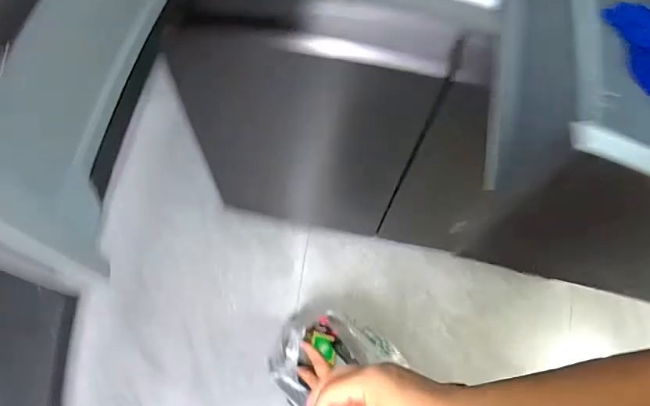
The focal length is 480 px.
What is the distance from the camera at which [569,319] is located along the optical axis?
1.27 meters

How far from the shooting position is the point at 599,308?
129.1cm

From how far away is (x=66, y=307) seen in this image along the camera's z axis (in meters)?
1.20

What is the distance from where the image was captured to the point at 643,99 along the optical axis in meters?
0.48

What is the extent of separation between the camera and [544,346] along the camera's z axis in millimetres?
1219

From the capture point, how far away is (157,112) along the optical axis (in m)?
1.38

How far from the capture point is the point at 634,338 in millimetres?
1190

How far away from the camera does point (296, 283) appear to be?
4.327 feet
